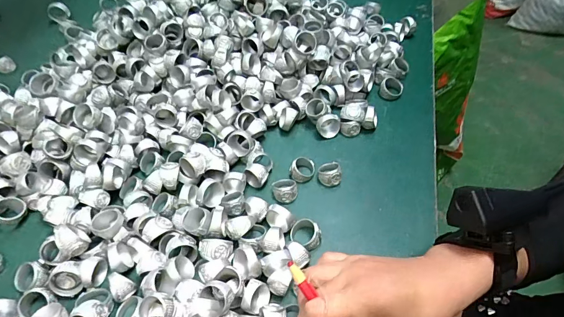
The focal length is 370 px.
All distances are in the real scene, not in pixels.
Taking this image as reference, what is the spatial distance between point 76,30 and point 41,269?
37.8 centimetres

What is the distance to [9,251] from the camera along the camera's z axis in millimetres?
353

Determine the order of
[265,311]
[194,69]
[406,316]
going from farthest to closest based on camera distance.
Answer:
1. [194,69]
2. [265,311]
3. [406,316]

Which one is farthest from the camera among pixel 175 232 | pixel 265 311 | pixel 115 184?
pixel 115 184

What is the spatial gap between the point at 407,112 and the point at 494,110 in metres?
1.313

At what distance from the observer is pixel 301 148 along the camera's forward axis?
1.335ft

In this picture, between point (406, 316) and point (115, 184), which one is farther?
point (115, 184)

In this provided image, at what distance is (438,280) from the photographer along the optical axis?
0.246 m

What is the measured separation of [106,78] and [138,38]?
64 mm

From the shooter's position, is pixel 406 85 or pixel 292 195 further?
pixel 406 85

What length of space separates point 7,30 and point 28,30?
1.39 inches

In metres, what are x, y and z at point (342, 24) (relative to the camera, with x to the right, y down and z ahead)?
(0.078, -0.173, 0.481)

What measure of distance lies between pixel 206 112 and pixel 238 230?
0.516 feet

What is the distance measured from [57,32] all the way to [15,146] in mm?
265

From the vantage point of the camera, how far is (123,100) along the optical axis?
0.442 m

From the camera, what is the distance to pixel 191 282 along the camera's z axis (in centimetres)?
29.0

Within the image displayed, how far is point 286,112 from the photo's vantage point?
0.416 m

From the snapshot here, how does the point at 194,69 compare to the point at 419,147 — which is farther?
the point at 194,69

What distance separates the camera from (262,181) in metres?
0.372

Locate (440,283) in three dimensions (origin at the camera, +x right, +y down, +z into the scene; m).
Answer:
(0.107, 0.085, 0.245)

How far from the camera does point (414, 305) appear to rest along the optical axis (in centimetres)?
23.5

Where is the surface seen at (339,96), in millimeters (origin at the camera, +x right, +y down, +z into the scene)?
(69, -75, 446)

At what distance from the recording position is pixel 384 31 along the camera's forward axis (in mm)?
509
